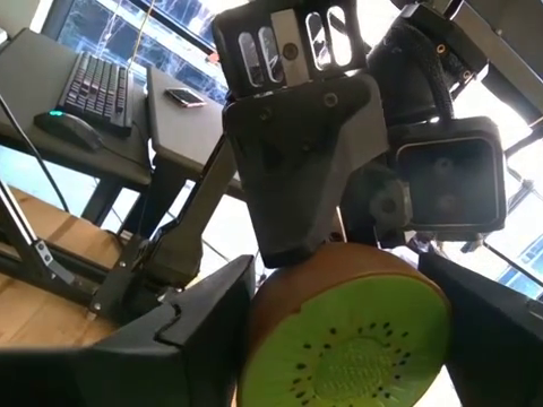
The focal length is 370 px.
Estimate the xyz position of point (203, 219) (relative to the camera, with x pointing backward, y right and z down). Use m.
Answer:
(-0.558, -0.100, 0.024)

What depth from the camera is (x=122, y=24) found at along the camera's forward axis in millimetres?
3291

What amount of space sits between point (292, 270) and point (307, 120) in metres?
0.061

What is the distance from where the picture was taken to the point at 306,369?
0.261 ft

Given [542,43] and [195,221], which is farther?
[542,43]

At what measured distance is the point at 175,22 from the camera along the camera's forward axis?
3.373 meters

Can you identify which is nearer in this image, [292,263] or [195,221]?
[292,263]

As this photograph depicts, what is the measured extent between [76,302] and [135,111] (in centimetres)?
59.8

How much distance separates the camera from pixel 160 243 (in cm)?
54.6

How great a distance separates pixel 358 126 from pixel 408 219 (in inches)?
2.78

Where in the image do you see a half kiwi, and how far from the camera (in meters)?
[347,332], 0.076 meters

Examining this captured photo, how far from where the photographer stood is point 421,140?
0.169m

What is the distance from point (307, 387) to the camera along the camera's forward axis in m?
0.082

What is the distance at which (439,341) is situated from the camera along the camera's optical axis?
81 mm

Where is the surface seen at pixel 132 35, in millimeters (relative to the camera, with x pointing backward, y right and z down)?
(-3337, -1211, -1479)

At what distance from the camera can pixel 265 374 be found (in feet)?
0.257

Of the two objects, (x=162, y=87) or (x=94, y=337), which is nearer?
(x=94, y=337)

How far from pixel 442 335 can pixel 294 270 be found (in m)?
0.038
